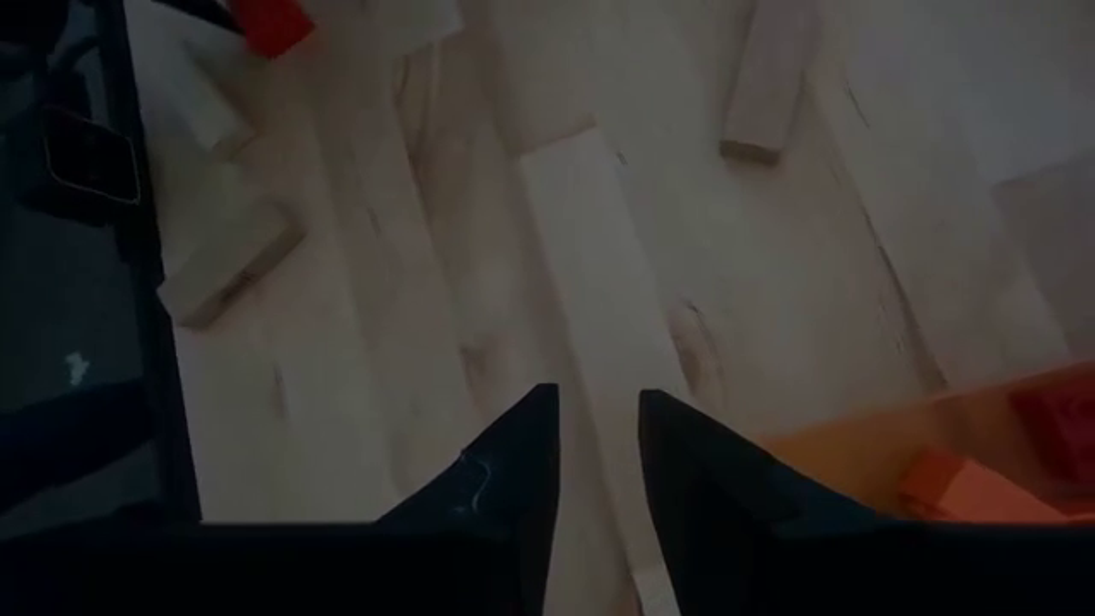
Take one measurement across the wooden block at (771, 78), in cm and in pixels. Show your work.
Real span ≈ 2.6 cm
Opposite edges: (740, 70), (801, 87)
Span in the image = √((801 − 740)² + (87 − 70)²) = 63 px
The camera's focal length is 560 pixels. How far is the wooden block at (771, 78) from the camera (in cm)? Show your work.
Depth = focal length × real span ÷ span in the image = 560 × 2.6 ÷ 63 = 23.1 cm
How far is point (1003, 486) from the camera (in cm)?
17.7
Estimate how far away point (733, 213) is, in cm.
24.0
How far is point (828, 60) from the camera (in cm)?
24.2
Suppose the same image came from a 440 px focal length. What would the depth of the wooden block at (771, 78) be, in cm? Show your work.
Depth = focal length × real span ÷ span in the image = 440 × 2.6 ÷ 63 = 18.2 cm
